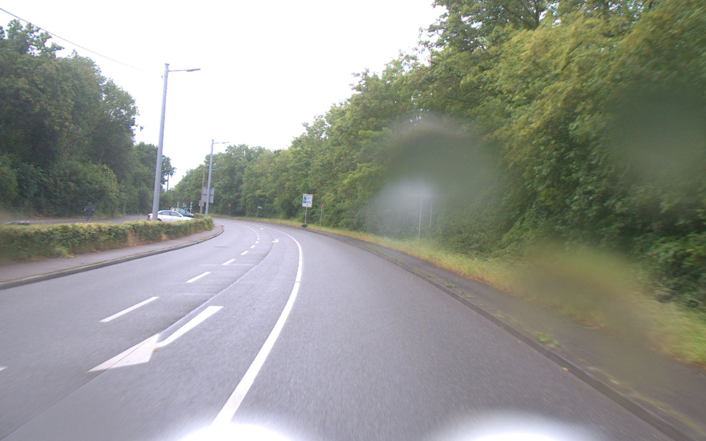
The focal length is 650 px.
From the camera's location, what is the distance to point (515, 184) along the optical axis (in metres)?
21.9

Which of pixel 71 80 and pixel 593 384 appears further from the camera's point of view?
pixel 71 80

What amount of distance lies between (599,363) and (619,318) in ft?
8.27

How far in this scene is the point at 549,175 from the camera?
1738cm

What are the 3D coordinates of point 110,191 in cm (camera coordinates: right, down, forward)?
(-2786, -318, 7560)

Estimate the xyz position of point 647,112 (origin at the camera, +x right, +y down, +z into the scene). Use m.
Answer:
(5.43, -1.89, 11.89)

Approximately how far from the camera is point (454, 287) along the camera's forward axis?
14334 millimetres

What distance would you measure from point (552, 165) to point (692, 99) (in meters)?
4.56

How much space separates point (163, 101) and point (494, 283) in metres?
24.9

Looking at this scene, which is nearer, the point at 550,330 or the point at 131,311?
the point at 550,330

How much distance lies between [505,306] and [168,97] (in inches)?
1104

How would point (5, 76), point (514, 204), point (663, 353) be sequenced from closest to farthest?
point (663, 353) → point (514, 204) → point (5, 76)

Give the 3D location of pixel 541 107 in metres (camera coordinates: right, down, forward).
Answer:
(4.38, -2.50, 14.98)

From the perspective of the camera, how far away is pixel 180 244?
33.0 m

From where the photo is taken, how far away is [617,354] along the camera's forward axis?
725 cm

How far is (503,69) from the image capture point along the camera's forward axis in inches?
725

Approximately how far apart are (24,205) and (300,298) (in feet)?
187

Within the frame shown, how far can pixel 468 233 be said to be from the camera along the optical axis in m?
26.2

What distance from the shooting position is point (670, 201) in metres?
10.3

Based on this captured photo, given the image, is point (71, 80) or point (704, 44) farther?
point (71, 80)

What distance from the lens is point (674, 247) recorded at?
10.4 m

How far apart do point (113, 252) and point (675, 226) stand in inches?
741

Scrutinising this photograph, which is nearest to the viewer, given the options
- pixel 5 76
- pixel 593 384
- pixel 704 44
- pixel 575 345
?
pixel 593 384
